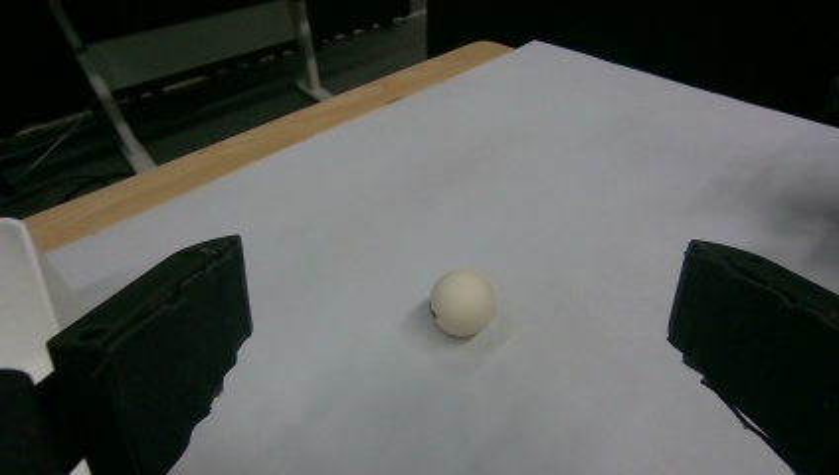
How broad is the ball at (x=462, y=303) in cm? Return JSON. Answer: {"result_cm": 3.9}
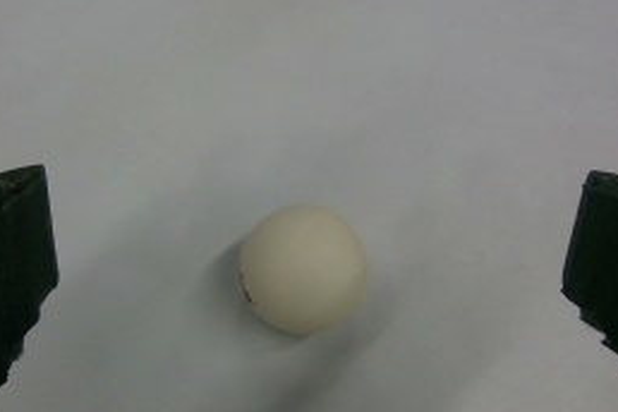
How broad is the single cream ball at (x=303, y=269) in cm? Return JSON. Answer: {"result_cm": 3.9}
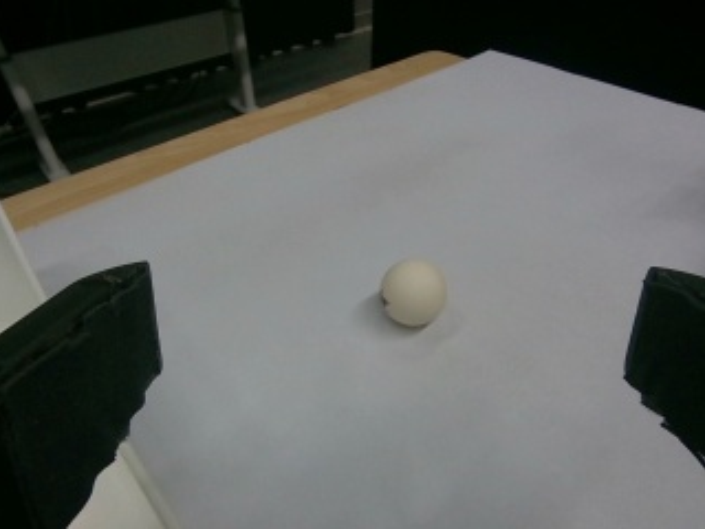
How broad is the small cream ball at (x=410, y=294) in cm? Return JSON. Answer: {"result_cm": 3.8}
